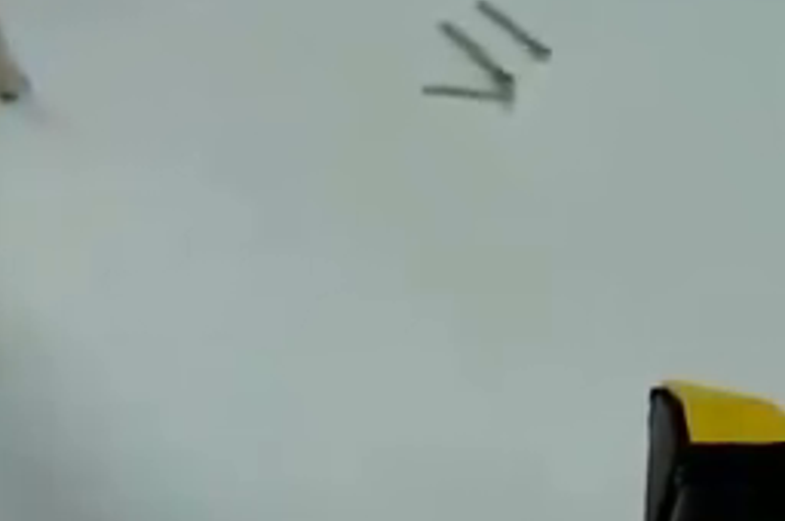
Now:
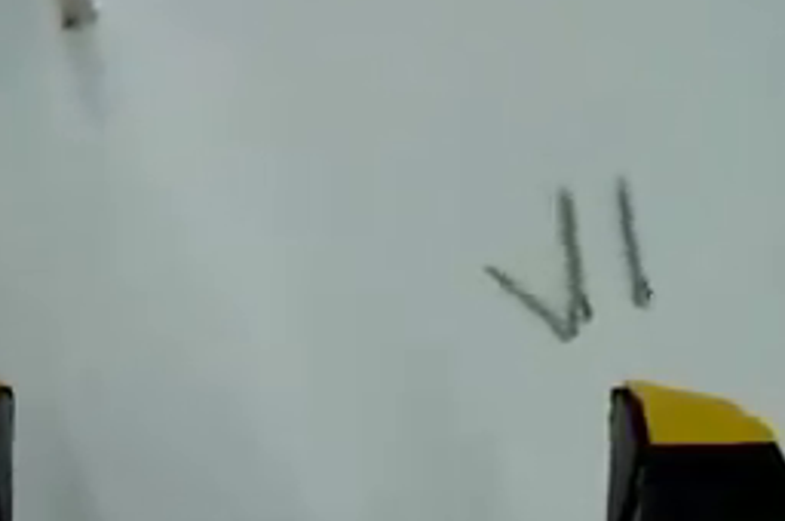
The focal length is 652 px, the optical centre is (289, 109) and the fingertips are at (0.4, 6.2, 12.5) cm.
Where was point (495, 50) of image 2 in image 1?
out of view
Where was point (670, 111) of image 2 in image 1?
out of view
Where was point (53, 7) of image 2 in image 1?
out of view
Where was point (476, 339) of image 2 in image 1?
[432, 141]
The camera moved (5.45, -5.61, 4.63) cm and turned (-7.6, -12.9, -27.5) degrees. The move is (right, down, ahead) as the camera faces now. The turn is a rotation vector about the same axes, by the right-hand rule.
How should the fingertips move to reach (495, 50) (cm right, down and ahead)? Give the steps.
Match in image 1: out of view, so can't triangulate
Depth by eye ~ 27.5 cm
Right of the camera ~ 9.0 cm
Down from the camera ~ -2.6 cm
From the fingertips = (right, down, depth) - fingertips = (9.0, -2.6, 27.5) - (0.4, 6.2, 12.5) = (8.6, -8.8, 15.0) cm
Between the fingers? no
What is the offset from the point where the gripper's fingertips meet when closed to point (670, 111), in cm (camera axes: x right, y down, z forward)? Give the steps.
Match in image 1: out of view, so can't triangulate
Depth by eye ~ 25.9 cm
Right of the camera ~ 17.2 cm
Down from the camera ~ 0.1 cm
From the fingertips = (right, down, depth) - fingertips = (17.2, 0.1, 25.9) - (0.4, 6.2, 12.5) = (16.8, -6.1, 13.4) cm
Between the fingers? no
